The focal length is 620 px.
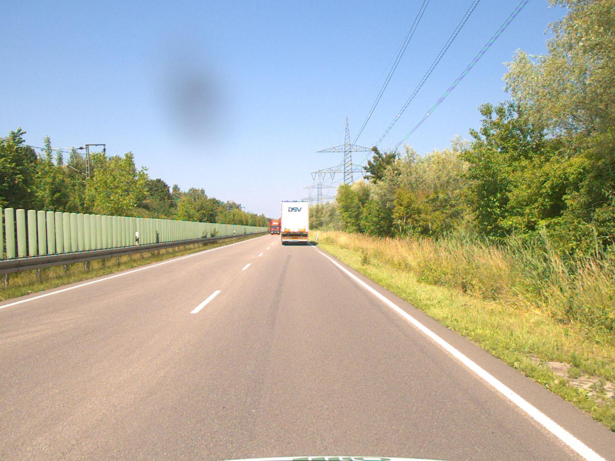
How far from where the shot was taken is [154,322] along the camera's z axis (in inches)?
398

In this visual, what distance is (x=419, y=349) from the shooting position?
7917 mm

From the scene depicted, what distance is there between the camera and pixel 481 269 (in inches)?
584

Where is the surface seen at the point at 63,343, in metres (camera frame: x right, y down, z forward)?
(-3.24, 1.43, 8.27)

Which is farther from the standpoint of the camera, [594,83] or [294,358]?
[594,83]

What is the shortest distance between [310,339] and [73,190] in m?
24.1

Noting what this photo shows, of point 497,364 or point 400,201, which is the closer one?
point 497,364

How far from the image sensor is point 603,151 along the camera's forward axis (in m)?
13.9

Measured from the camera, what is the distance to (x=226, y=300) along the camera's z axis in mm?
13180

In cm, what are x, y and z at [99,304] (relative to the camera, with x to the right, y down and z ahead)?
(-425, 143, 1270)

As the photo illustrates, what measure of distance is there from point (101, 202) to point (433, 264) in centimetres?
2289

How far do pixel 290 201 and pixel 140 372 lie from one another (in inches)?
1956

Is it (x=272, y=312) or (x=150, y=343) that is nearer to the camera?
(x=150, y=343)

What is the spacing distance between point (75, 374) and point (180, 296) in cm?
740

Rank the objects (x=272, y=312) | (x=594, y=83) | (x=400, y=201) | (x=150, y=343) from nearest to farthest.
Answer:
(x=150, y=343) → (x=272, y=312) → (x=594, y=83) → (x=400, y=201)

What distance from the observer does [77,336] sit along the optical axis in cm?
882

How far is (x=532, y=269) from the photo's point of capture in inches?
491

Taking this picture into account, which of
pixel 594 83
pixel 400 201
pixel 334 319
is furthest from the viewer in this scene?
pixel 400 201

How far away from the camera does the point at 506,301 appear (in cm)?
1231

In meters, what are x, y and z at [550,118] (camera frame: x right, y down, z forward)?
(8.04, -3.51, 20.47)

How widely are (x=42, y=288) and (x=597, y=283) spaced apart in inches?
494

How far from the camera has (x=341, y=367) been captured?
22.5ft

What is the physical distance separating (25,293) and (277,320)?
7.25 m
